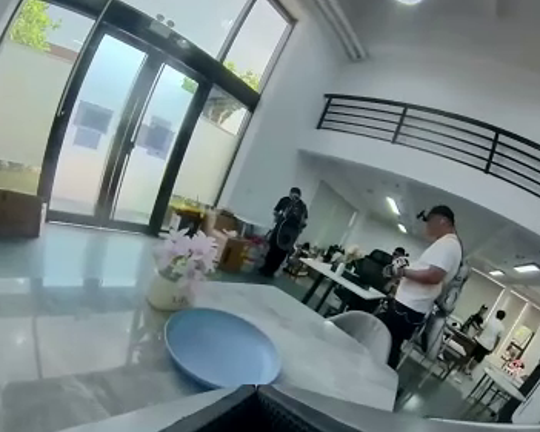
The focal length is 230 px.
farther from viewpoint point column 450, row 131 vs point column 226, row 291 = Point column 450, row 131.
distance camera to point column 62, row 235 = 7 ft.
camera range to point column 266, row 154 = 14 ft.
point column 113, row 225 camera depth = 9 ft.
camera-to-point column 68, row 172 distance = 7 ft.
